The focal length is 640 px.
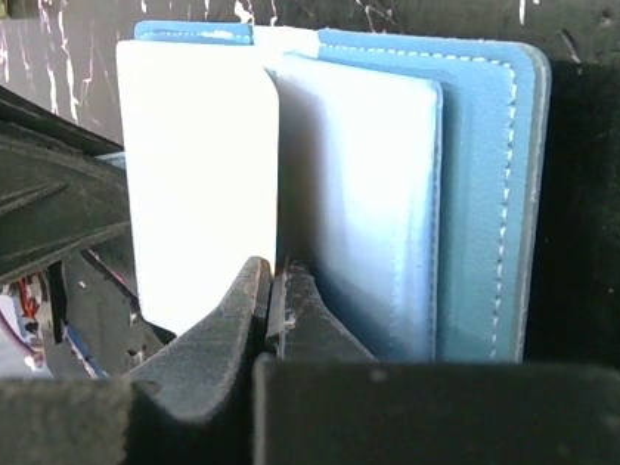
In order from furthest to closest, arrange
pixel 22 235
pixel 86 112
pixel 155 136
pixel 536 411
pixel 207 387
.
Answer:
1. pixel 86 112
2. pixel 22 235
3. pixel 155 136
4. pixel 207 387
5. pixel 536 411

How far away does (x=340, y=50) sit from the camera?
125 millimetres

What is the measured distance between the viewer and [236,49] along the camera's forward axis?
5.44 inches

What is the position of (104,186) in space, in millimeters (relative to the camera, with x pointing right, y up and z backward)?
(-68, 15, -211)

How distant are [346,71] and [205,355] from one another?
6.0 cm

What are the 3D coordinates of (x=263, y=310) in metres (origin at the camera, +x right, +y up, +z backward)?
(-0.008, -0.013, -0.111)

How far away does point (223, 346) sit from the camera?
0.302 feet

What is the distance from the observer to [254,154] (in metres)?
0.14

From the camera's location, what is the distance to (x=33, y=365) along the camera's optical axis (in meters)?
0.52

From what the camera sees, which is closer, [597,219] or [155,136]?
[597,219]

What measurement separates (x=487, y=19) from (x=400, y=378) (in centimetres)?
9.4

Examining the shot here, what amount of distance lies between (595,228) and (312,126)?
0.06 metres

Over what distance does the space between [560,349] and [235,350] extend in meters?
0.06

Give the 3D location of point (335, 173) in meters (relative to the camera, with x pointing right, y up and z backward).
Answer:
(0.005, 0.012, -0.129)

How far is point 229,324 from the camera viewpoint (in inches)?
4.00

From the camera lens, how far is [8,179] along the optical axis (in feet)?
0.66

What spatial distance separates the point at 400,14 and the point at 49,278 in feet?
1.10

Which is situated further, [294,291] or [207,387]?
[294,291]

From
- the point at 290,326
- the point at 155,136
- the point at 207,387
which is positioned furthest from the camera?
the point at 155,136

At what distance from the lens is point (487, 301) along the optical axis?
0.353 ft

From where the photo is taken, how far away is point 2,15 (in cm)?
38.0

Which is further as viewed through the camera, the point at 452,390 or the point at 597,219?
the point at 597,219

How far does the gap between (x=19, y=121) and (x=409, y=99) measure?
15.3 cm
